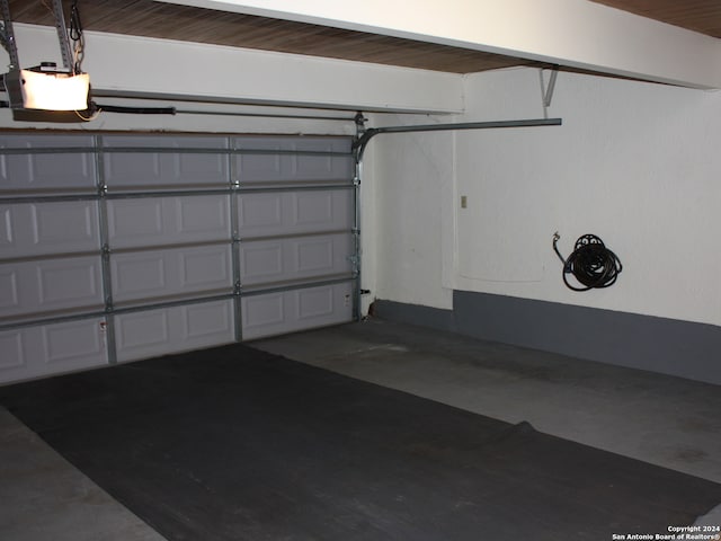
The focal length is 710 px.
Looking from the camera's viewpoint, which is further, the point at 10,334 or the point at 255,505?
the point at 10,334

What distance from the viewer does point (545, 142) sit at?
6730 millimetres

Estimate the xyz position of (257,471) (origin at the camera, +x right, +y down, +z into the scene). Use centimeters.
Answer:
(-60, 118, 417)

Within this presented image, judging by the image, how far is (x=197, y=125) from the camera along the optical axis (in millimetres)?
6898

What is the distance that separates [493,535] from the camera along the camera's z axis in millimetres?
3379

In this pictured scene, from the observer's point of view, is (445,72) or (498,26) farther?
(445,72)

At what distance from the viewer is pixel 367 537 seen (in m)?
3.39

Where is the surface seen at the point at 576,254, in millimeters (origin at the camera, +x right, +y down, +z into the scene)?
(1959, -148, 6477)

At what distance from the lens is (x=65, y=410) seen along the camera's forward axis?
532 cm

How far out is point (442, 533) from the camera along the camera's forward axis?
11.2ft

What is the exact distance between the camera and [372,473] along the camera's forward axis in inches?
161

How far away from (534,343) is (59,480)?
14.8 ft

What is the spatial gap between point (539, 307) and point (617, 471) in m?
2.97

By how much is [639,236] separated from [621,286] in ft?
1.57

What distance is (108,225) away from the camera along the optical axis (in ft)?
21.2

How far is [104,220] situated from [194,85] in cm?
177

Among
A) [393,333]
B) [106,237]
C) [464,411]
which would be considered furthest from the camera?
[393,333]

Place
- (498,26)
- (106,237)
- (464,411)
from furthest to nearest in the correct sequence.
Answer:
1. (106,237)
2. (464,411)
3. (498,26)

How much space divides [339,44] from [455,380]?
9.38ft

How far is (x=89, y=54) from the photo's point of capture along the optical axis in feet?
16.2

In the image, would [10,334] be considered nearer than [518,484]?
No

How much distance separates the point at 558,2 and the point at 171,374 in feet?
14.2

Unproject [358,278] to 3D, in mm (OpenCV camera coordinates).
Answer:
(-20, 100, 8430)
